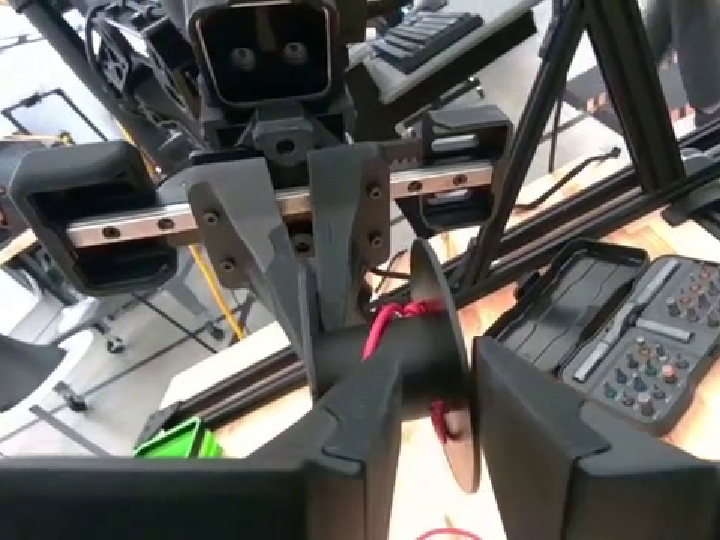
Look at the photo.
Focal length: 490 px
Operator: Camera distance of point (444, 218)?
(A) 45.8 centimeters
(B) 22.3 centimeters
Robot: B
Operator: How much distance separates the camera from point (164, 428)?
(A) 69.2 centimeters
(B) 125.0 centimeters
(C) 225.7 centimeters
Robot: A
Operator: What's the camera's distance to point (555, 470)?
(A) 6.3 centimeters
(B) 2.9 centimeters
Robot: A
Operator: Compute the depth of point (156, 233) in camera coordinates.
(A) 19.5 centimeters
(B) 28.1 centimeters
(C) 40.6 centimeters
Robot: A
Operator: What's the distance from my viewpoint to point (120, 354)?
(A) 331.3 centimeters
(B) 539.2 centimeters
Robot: A
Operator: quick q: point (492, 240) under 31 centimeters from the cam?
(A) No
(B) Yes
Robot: A
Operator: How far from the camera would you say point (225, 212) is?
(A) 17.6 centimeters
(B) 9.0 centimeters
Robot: A
